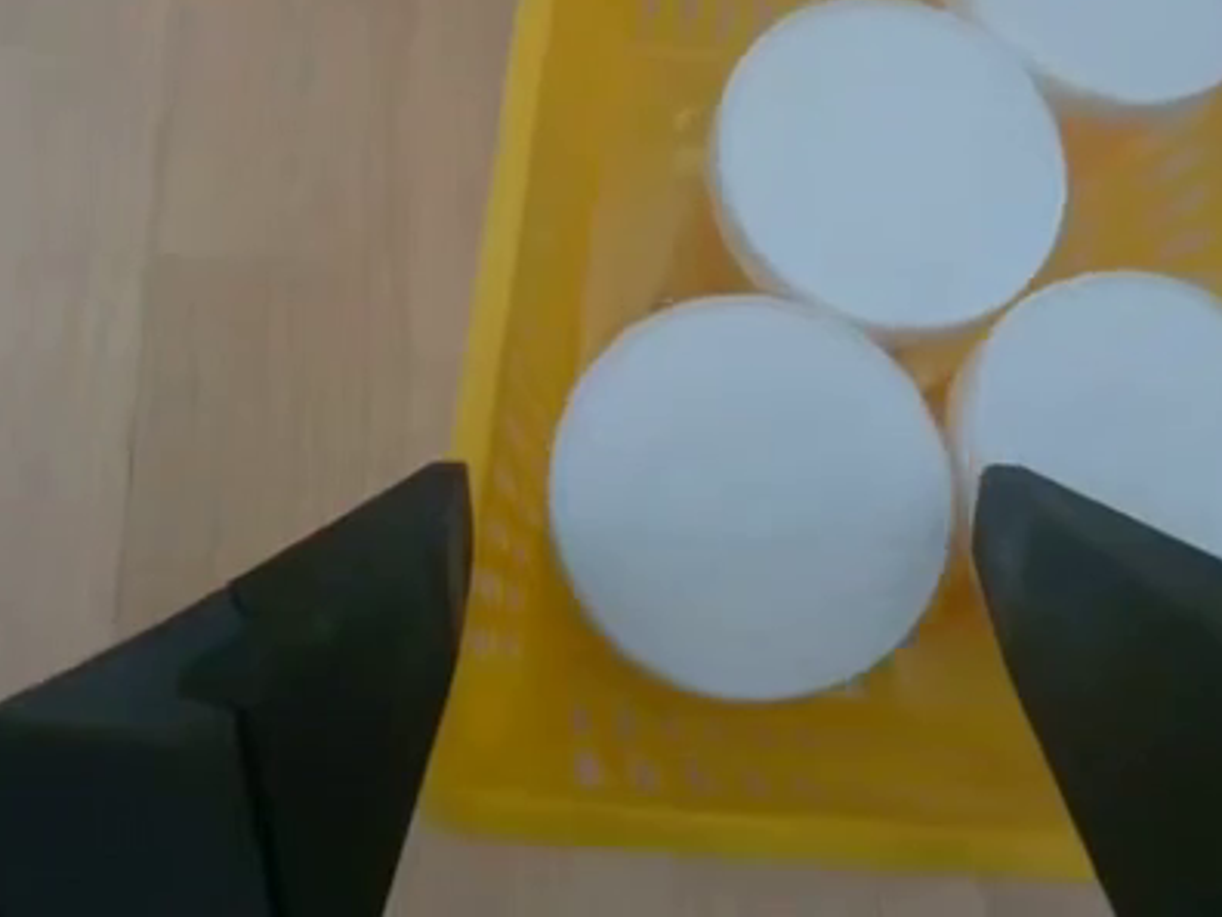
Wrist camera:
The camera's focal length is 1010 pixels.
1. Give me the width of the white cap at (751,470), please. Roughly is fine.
About 4 cm.
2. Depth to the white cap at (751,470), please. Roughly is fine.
About 11 cm.
